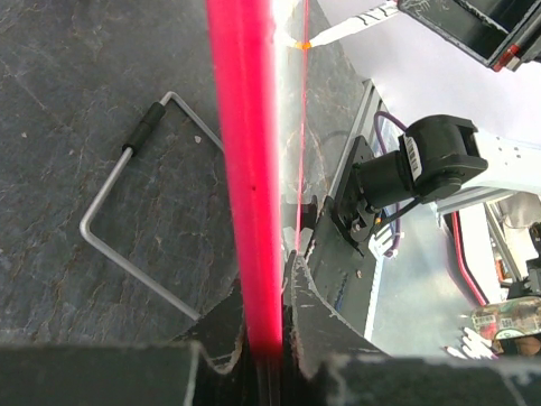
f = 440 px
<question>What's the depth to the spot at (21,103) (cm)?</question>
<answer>about 23 cm</answer>
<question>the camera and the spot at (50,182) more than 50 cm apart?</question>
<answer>no</answer>
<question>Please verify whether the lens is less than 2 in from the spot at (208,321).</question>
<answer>no</answer>
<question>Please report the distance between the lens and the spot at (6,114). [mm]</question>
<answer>about 226 mm</answer>
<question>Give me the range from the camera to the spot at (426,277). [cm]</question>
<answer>about 69 cm</answer>
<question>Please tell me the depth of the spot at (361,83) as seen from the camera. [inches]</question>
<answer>about 29 in</answer>
